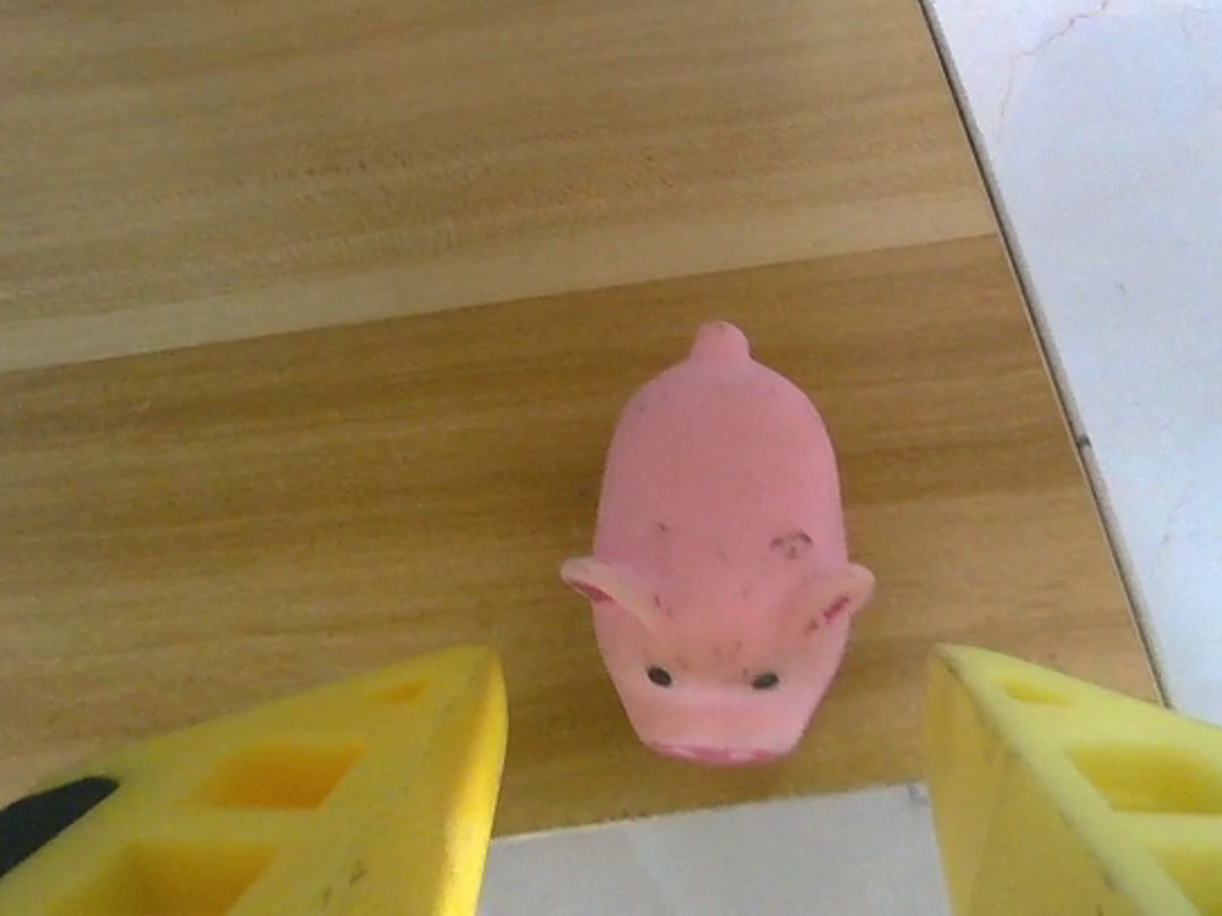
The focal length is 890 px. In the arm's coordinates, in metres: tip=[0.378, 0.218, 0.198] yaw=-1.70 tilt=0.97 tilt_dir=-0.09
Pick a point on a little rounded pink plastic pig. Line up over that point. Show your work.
Little rounded pink plastic pig: pixel (719, 545)
Spot straight below the gripper: (716, 697)
Error right in the image ≈ 0.000 m
Error up in the image ≈ 0.015 m
Image right, in the arm's axes = (cos(yaw), sin(yaw)) = (cos(-1.70), sin(-1.70)) = (-0.129, -0.992)
Image up, in the arm's axes = (-sin(yaw), cos(yaw)) = (0.992, -0.129)
Move = error right × image right + error up × image up = 0.000 × (-0.129, -0.992) + 0.015 × (0.992, -0.129) = (0.015, -0.002) m
New position = tip + move = (0.378, 0.218) + (0.015, -0.002) = (0.393, 0.216) m
Distance to move = √(0.015² + (-0.002)²) = 0.015 m
Lined up already (within 0.02 m)? 0.015 < 0.02, so yes
